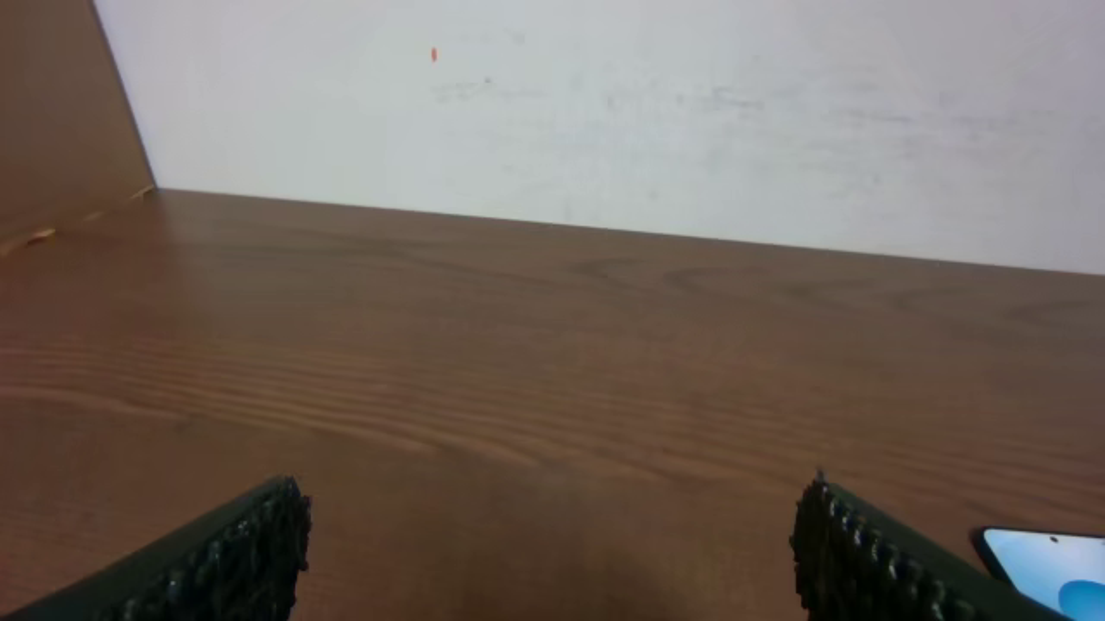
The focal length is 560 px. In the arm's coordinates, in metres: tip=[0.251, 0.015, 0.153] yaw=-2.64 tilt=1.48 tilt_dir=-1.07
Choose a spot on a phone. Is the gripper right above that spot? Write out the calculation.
Phone: at (1041, 554)
Where the gripper would land: below the picture
Error right in the picture ≈ 0.248 m
Error up in the picture ≈ 0.109 m
Picture right, in the arm's axes = (cos(yaw), sin(yaw)) = (cos(-2.64), sin(-2.64)) = (-0.877, -0.481)
Picture up, in the arm's axes = (-sin(yaw), cos(yaw)) = (0.481, -0.877)
Move = error right × picture right + error up × picture up = 0.248 × (-0.877, -0.481) + 0.109 × (0.481, -0.877) = (-0.165, -0.215) m
Target = tip + move = (0.251, 0.015) + (-0.165, -0.215) = (0.086, -0.200) m
Length of the move = √((-0.165)² + (-0.215)²) = 0.271 m
Lined up (within 0.02 m)? 0.271 ≥ 0.02, so no
